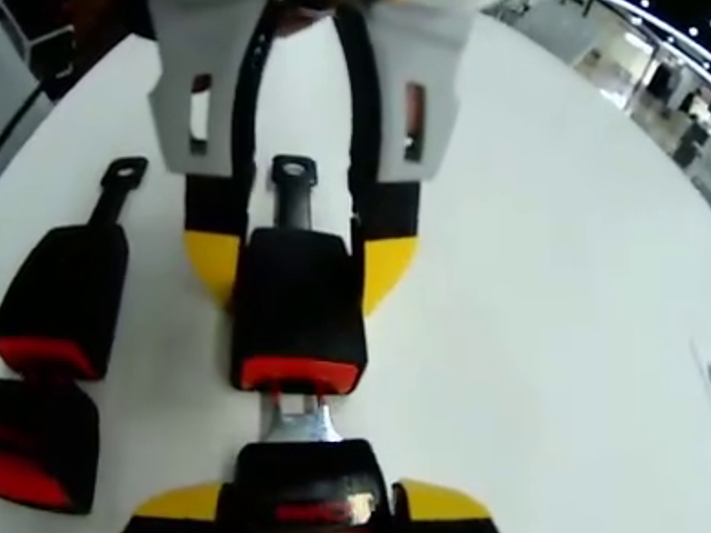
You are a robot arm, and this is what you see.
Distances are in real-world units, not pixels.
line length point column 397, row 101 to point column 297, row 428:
4.7 inches
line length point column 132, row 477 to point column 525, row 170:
14.8 inches
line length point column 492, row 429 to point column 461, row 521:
3.7 inches
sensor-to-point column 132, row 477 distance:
4.4 inches
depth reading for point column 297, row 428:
5.3 inches
